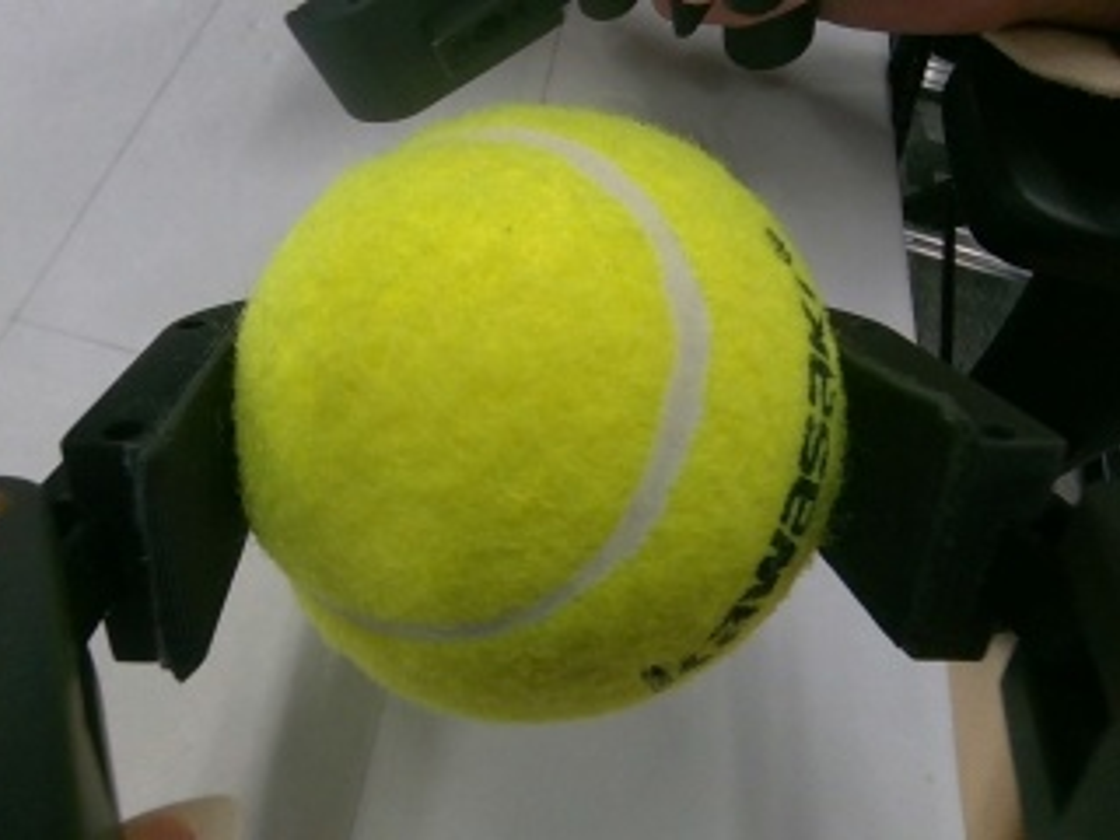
* **the yellow-green tennis ball seen at (x=544, y=432) width (real):** 6.2 centimeters.
* **the yellow-green tennis ball seen at (x=544, y=432) depth estimate:** 6.8 centimeters.
